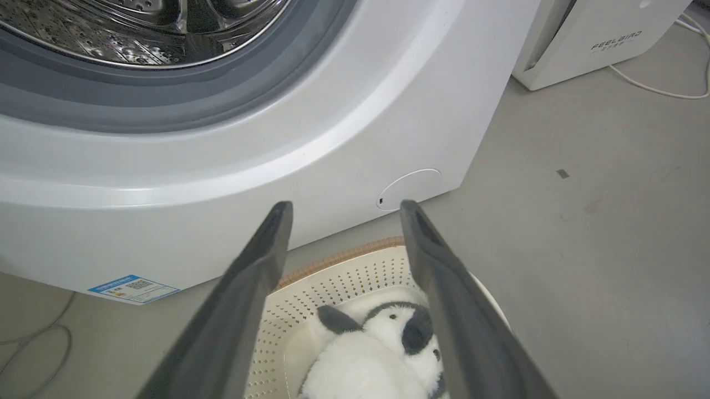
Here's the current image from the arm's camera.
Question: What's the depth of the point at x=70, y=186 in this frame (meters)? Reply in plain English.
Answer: Relative to the camera, the point at x=70, y=186 sits at a depth of 0.243 meters.

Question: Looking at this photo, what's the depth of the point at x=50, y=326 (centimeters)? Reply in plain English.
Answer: Relative to the camera, the point at x=50, y=326 sits at a depth of 48.3 centimeters.

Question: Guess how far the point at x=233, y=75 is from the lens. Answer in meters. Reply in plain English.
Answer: The range from the camera to the point at x=233, y=75 is 0.251 meters.

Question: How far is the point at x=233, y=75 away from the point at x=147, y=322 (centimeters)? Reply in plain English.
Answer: The point at x=233, y=75 and the point at x=147, y=322 are 47.4 centimeters apart.

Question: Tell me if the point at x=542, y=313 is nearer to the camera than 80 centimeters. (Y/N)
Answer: Y

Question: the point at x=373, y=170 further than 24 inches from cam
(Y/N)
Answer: N

